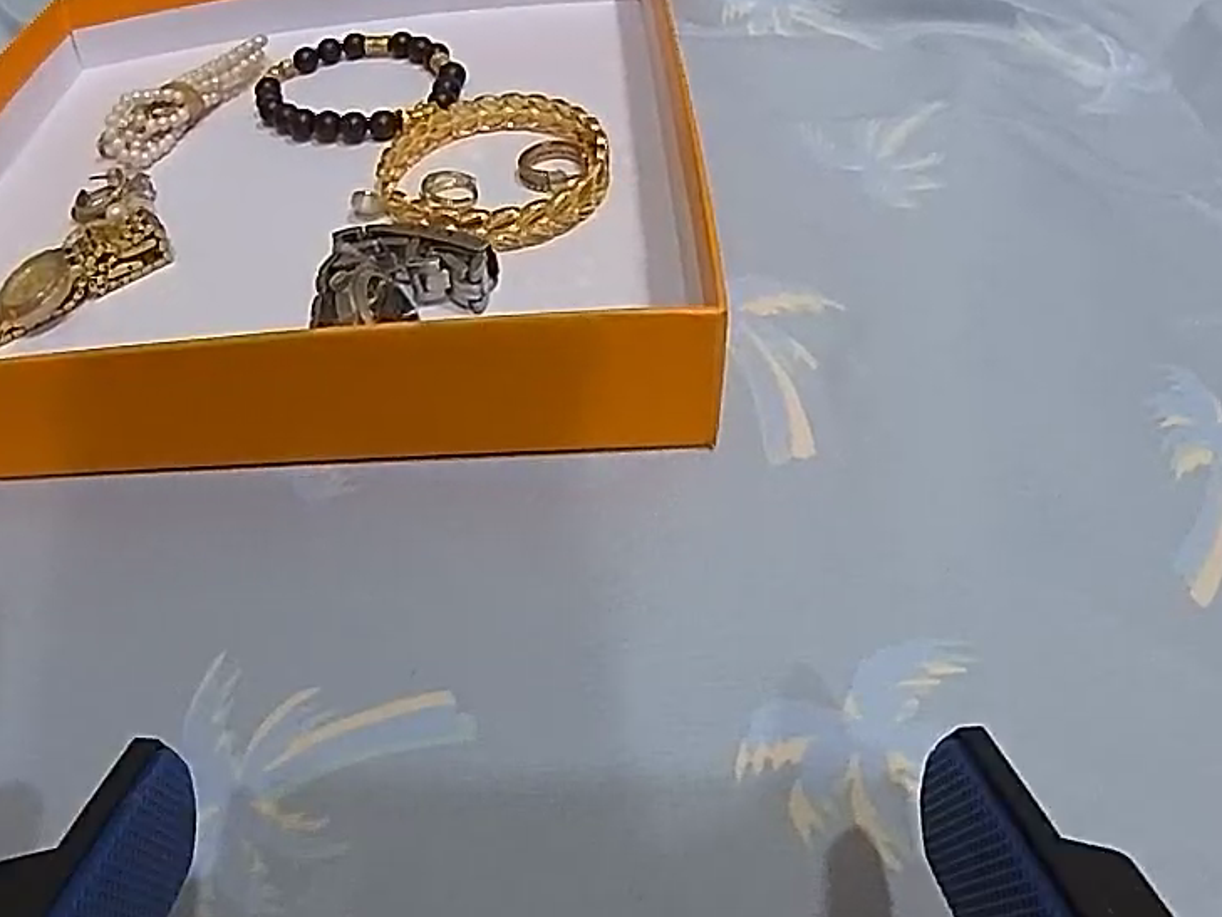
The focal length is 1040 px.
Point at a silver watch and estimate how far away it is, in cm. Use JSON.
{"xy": [404, 282], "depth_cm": 20.9}
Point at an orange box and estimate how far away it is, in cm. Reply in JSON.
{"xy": [253, 399], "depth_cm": 17.6}
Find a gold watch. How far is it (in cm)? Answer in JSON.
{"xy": [61, 282], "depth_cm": 22.4}
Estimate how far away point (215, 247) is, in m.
0.24
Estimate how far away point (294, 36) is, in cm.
31.8
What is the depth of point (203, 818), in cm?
14.0
